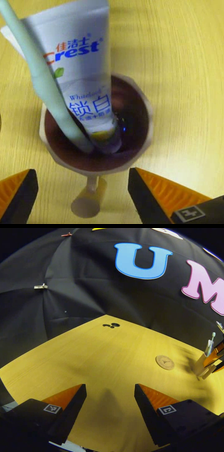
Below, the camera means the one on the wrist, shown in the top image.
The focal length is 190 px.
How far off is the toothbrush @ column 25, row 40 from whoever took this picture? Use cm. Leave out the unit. 6.6
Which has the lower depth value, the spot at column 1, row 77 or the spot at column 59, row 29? spot at column 59, row 29
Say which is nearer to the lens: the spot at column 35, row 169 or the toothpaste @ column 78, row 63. toothpaste @ column 78, row 63
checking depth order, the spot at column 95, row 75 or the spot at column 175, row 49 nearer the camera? spot at column 95, row 75
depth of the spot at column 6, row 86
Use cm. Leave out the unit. 23.0
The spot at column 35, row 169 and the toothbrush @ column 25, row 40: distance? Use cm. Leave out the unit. 20.3
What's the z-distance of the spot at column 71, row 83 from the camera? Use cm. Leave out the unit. 9.3
